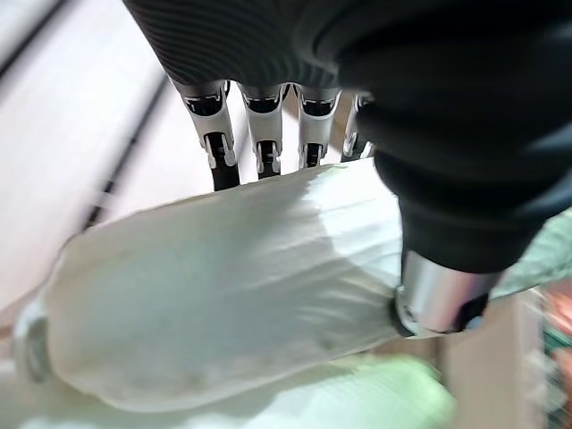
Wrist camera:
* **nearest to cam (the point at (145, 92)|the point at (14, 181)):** The point at (14, 181)
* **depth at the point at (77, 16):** 0.177 m
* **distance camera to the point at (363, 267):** 0.097 m
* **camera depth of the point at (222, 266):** 0.095 m
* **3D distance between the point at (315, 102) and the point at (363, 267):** 0.068 m
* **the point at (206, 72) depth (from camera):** 0.079 m
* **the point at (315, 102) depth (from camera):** 0.113 m
